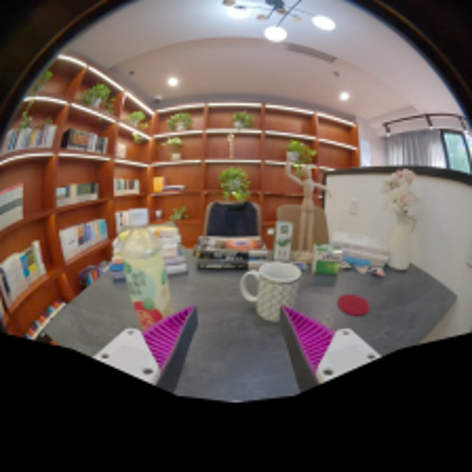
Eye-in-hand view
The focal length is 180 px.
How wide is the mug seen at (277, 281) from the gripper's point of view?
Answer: roughly 9.8 cm
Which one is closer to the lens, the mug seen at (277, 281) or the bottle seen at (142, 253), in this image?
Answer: the bottle
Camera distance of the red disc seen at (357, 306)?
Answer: roughly 33.2 cm
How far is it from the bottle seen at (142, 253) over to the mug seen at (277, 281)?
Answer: roughly 21.6 cm
